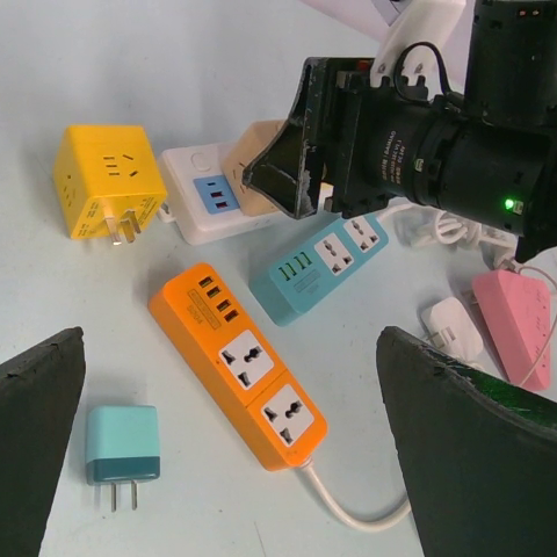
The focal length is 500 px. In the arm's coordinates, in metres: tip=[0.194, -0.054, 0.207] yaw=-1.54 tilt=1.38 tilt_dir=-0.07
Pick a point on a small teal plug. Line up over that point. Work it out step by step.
Small teal plug: pixel (122, 446)
Going straight down, the gripper lands at: (92, 440)
Gap right in the picture ≈ 0.017 m
Gap up in the picture ≈ -0.003 m
Picture right, in the arm's axes = (cos(yaw), sin(yaw)) = (cos(-1.54), sin(-1.54)) = (0.031, -1.000)
Picture up, in the arm's axes = (-sin(yaw), cos(yaw)) = (1.000, 0.031)
Move = gap right × picture right + gap up × picture up = 0.017 × (0.031, -1.000) + (-0.003) × (1.000, 0.031) = (-0.002, -0.017) m
Goal = tip + move = (0.194, -0.054) + (-0.002, -0.017) = (0.192, -0.071) m
Length of the move = √((-0.002)² + (-0.017)²) = 0.017 m
Already lined up (within 0.02 m)? 0.017 < 0.02, so yes
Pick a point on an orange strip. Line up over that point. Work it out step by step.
Orange strip: pixel (238, 362)
Going straight down, the gripper lands at: (92, 440)
Gap right in the picture ≈ 0.094 m
Gap up in the picture ≈ 0.060 m
Picture right, in the arm's axes = (cos(yaw), sin(yaw)) = (cos(-1.54), sin(-1.54)) = (0.031, -1.000)
Picture up, in the arm's axes = (-sin(yaw), cos(yaw)) = (1.000, 0.031)
Move = gap right × picture right + gap up × picture up = 0.094 × (0.031, -1.000) + 0.060 × (1.000, 0.031) = (0.063, -0.092) m
Goal = tip + move = (0.194, -0.054) + (0.063, -0.092) = (0.257, -0.146) m
Length of the move = √(0.063² + (-0.092)²) = 0.112 m
Already lined up (within 0.02 m)? 0.112 ≥ 0.02, so no
